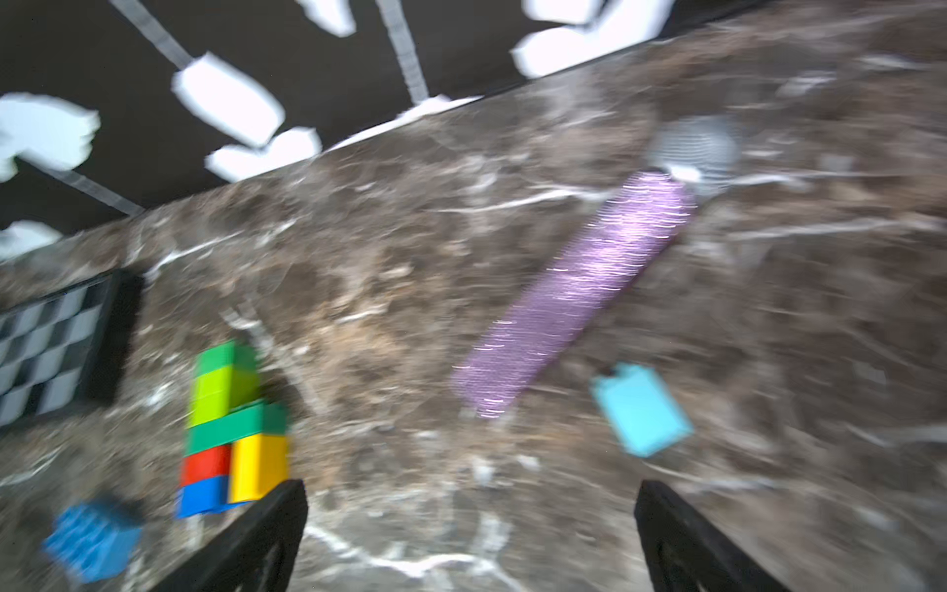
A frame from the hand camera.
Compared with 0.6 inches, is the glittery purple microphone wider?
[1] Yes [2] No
[1] Yes
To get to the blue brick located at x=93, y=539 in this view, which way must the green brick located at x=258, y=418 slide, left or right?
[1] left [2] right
[1] left
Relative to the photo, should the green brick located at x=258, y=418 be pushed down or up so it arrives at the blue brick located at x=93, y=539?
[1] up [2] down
[2] down
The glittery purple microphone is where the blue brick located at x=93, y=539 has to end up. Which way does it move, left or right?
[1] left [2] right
[2] right
